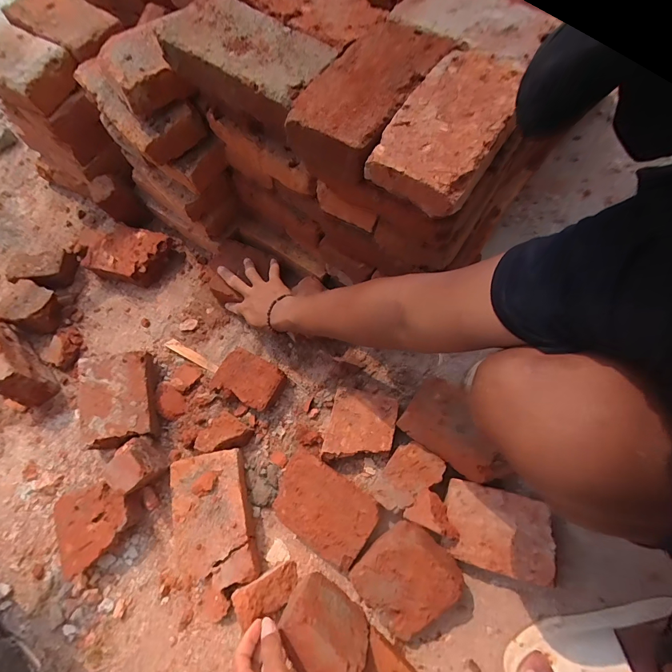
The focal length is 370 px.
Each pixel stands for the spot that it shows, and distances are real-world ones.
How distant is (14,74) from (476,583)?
3.425 feet

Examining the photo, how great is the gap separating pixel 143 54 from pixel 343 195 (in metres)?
0.335

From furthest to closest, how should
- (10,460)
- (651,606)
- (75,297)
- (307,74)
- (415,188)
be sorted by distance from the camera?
(75,297) > (10,460) > (651,606) > (307,74) > (415,188)

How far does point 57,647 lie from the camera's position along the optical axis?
0.528 meters

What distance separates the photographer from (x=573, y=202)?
0.750 m

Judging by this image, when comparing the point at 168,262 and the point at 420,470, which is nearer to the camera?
the point at 420,470

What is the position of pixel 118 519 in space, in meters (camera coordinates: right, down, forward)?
(-0.315, 0.265, 0.539)

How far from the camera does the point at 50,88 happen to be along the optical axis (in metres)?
0.603

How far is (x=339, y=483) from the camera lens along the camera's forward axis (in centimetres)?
54.1

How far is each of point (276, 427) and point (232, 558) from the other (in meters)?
0.194

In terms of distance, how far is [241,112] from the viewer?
0.467 m

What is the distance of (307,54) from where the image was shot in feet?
1.389

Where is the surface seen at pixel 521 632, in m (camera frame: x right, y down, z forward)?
(0.253, 0.404, 0.508)

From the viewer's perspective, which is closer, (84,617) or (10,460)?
(84,617)

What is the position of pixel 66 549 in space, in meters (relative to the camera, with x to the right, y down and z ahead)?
(-0.384, 0.305, 0.531)

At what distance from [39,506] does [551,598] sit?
2.587ft

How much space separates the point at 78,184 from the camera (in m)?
0.772

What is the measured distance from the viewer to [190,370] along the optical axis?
653 millimetres

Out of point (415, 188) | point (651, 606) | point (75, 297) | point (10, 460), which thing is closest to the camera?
point (415, 188)

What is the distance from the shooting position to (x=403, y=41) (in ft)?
1.350

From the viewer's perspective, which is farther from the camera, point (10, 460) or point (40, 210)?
point (40, 210)

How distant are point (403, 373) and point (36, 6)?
901 mm

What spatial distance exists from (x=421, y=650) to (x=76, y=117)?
3.228 ft
